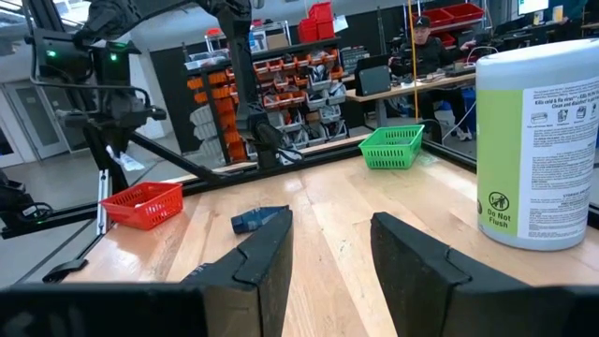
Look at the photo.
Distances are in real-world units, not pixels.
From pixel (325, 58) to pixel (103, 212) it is 6.4 feet.
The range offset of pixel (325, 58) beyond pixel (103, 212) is 5.3 feet.
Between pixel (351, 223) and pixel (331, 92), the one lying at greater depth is pixel (331, 92).
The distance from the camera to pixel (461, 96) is 9.5 feet.
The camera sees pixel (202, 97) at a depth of 8.6 feet.
